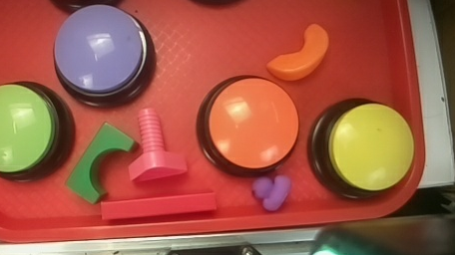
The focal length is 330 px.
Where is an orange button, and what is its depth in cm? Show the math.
Pixel: (253, 117)
Endpoints: (253, 77), (253, 169)
Apparent span = 169 - 77 = 92 px
Actual span ~ 7.4 cm
Distance from the camera = focal length * actual span / apparent span = 330 * 7.4 / 92 = 26.5 cm
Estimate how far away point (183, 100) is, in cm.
29.2
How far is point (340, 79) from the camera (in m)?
0.296
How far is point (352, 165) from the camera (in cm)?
25.9
